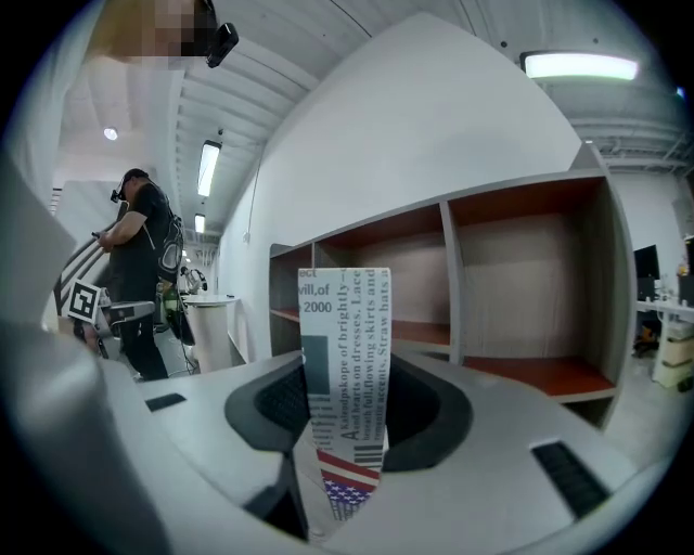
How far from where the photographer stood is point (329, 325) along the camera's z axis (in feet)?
0.249

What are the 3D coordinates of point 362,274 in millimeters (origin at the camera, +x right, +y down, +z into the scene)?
(7, 0, 78)

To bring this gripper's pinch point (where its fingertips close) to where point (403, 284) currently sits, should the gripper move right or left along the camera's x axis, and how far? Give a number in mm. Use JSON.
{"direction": "right", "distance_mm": 150}

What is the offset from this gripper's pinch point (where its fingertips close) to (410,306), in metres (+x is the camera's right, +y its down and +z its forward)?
(0.162, 0.026, 0.280)

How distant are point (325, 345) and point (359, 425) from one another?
56mm

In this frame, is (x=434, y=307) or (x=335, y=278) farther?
(x=434, y=307)

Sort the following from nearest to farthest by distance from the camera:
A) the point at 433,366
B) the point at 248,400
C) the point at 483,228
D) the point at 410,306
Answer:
the point at 248,400 → the point at 433,366 → the point at 483,228 → the point at 410,306

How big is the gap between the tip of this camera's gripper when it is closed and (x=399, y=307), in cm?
33.1

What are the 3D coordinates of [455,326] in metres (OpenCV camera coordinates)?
(0.148, 0.072, 0.194)

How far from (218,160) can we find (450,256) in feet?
9.183

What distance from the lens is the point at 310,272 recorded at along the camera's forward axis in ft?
0.254

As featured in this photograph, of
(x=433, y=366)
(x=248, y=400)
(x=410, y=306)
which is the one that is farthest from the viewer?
(x=410, y=306)

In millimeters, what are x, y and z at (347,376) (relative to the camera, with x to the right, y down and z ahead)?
(0, 52, 75)

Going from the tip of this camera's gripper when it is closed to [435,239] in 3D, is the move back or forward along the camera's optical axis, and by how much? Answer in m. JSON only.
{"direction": "forward", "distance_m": 0.244}

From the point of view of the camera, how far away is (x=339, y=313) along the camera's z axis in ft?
0.250

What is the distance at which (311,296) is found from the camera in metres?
0.077

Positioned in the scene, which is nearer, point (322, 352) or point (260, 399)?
point (260, 399)

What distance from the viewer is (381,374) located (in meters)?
0.075

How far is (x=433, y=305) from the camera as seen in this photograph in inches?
13.79

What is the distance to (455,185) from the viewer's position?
1.093ft

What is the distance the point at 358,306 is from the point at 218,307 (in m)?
1.503

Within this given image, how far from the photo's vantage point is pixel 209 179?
1.827 metres

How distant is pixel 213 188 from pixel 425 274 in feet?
10.639

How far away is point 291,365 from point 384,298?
0.057m

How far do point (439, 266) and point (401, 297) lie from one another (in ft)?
0.400

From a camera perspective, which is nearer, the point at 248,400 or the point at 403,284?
the point at 248,400

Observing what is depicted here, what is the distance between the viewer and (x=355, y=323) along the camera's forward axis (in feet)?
0.249
